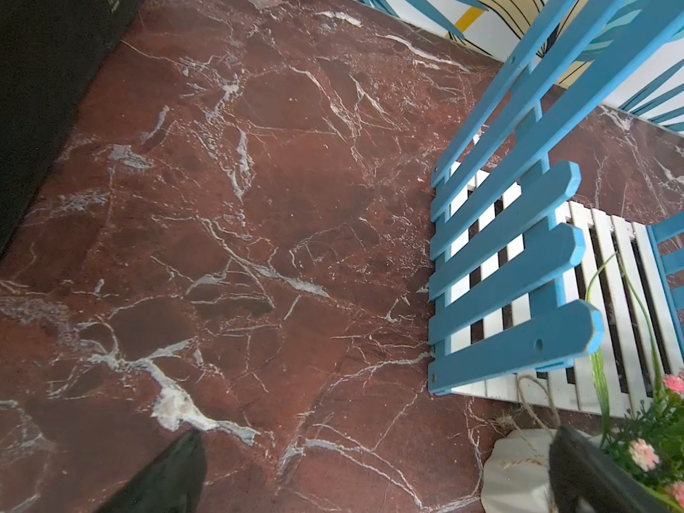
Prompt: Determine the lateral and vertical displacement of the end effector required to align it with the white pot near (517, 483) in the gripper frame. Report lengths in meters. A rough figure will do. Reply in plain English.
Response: In the tool frame, pointing the fingers straight at the white pot near (517, 483) calls for a shift of 0.09 meters right and 0.15 meters down.

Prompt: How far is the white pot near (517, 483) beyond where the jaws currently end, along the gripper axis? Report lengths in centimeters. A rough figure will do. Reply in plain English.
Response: Counting only the direction the gripper points, the white pot near (517, 483) is ahead of the jaw tips by 8 centimeters.

